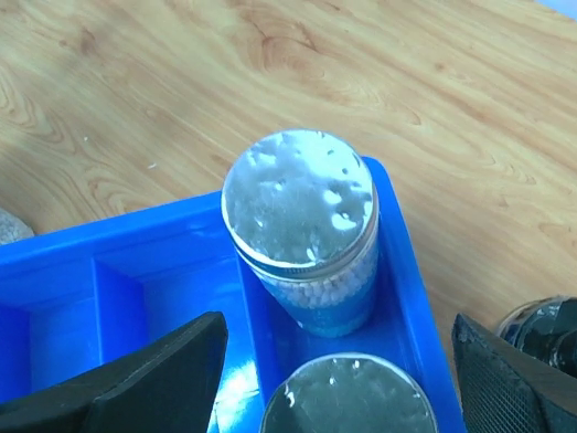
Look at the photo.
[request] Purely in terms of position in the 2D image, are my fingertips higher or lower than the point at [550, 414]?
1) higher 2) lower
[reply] 1) higher
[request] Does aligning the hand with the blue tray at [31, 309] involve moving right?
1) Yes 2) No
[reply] 2) No
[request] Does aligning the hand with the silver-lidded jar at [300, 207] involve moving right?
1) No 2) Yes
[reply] 1) No
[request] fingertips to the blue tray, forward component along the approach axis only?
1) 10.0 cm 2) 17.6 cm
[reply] 1) 10.0 cm
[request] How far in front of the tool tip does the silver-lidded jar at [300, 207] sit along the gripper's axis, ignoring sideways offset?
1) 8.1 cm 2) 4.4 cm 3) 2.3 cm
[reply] 2) 4.4 cm
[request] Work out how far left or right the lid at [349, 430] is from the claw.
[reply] 0.5 cm right
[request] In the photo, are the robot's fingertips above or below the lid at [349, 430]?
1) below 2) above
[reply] 2) above
